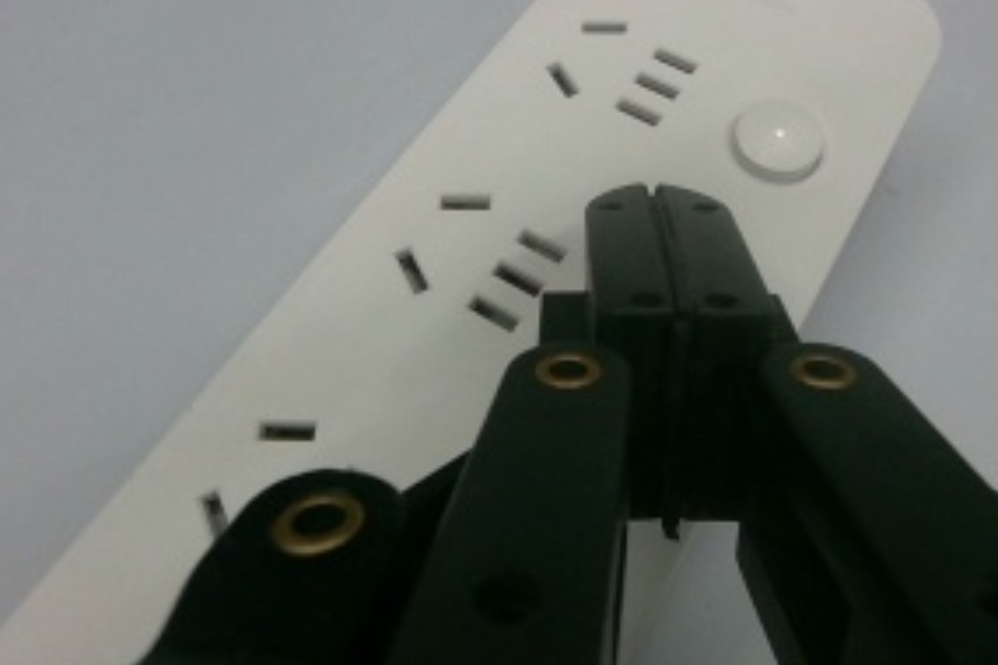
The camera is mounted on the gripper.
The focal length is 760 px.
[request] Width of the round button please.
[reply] around 1.5 centimeters
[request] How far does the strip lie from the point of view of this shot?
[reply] around 11.2 centimeters
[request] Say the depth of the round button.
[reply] around 12.7 centimeters
